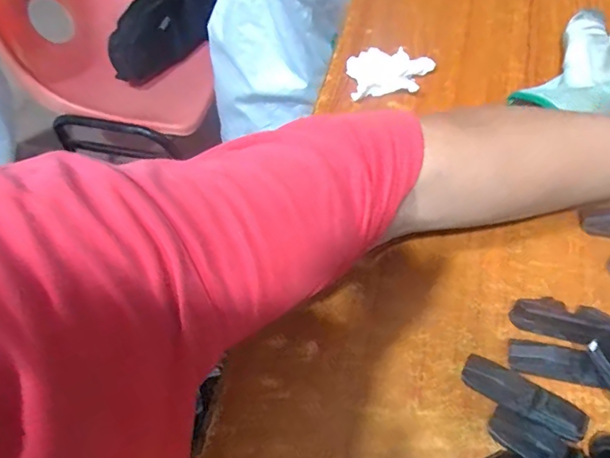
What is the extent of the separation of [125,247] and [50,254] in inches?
0.88

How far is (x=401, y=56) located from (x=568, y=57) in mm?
143

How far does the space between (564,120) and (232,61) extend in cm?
53.8

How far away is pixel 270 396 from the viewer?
29.4 centimetres

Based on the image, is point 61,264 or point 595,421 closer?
point 61,264

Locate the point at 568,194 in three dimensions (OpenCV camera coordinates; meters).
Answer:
(0.168, -0.022, 0.290)

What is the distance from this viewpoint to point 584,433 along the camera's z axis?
0.261 metres

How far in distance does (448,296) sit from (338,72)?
0.791 feet

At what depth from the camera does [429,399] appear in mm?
286

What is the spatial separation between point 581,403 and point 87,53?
1.091 metres

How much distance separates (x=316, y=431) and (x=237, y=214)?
0.538 ft

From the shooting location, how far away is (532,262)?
0.329 meters

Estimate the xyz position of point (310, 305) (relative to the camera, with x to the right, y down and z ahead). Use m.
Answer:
(0.004, 0.054, 0.319)

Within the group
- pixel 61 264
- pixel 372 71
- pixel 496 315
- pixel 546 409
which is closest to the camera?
pixel 61 264

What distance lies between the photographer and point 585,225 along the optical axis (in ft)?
1.094

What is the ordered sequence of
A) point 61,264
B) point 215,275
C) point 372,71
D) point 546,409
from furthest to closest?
point 372,71, point 546,409, point 215,275, point 61,264

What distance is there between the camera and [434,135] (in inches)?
10.19

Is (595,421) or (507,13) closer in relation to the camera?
(595,421)

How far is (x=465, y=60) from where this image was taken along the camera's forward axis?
0.434m

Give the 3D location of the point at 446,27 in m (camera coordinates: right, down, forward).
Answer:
(0.141, -0.200, 0.458)

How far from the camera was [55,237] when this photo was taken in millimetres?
146

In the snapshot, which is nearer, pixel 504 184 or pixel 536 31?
pixel 504 184

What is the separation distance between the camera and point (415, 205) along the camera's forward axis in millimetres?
271
